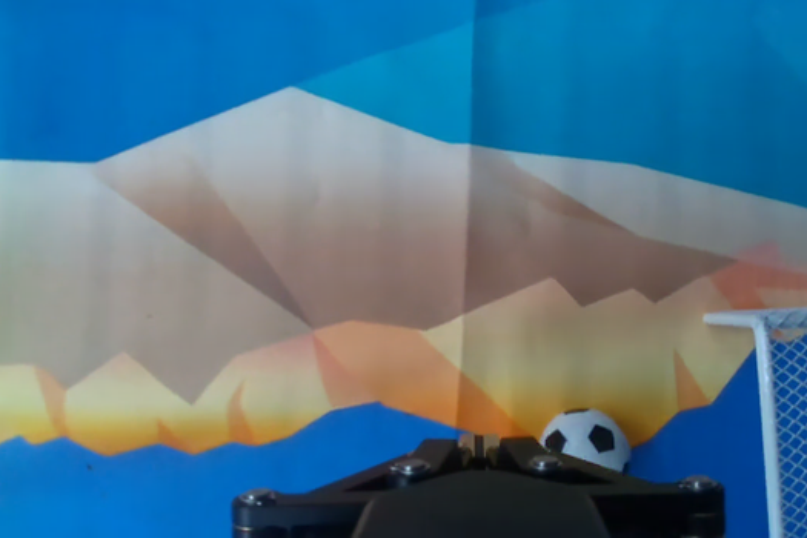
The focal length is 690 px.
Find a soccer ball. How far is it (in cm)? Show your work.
Location: (581, 435)
Endpoints: (550, 422), (629, 448)
Span in pixels = sqrt((629 - 550)^2 + (448 - 422)^2) = 83 px
Physical span: about 2.9 cm
Depth = focal length * physical span / span in pixels = 690 * 2.9 / 83 = 24.1 cm
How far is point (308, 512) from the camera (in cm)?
10.9
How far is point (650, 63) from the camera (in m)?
0.291
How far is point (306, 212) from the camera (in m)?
0.281
